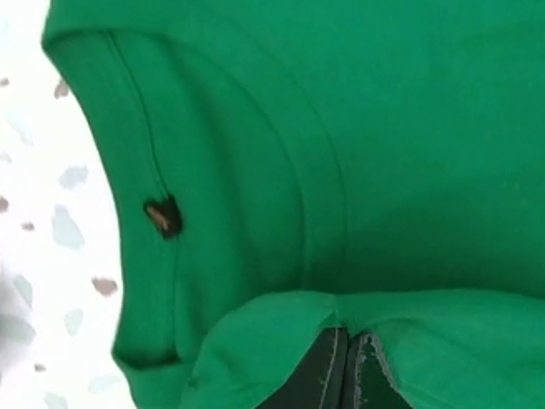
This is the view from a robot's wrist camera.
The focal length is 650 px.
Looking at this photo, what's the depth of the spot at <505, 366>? 271 mm
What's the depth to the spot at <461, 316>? 263 mm
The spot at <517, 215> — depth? 266 mm
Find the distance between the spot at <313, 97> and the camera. 268 mm
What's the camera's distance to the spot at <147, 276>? 294 mm
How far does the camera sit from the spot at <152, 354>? 301 mm
